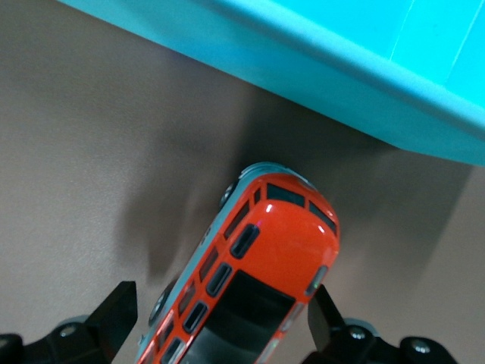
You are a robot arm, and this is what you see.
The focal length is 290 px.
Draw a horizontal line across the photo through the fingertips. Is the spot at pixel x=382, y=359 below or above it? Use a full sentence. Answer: In the photo, the spot at pixel x=382, y=359 is below the fingertips.
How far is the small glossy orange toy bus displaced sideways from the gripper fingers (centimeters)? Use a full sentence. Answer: In the left-right direction, the small glossy orange toy bus is displaced from the claw by 1.6 cm right.
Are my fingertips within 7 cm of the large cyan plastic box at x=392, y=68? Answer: No
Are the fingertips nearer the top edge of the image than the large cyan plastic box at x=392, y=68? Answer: No.
